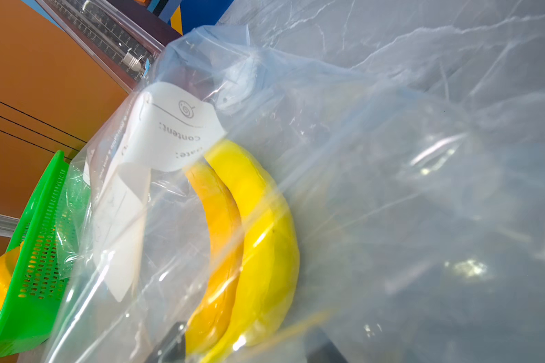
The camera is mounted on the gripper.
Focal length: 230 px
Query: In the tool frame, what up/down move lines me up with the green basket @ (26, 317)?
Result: down by 221 millimeters
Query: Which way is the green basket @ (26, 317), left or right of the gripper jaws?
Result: left
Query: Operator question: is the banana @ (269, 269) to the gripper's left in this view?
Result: no
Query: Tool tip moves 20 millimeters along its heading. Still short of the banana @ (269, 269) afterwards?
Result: yes
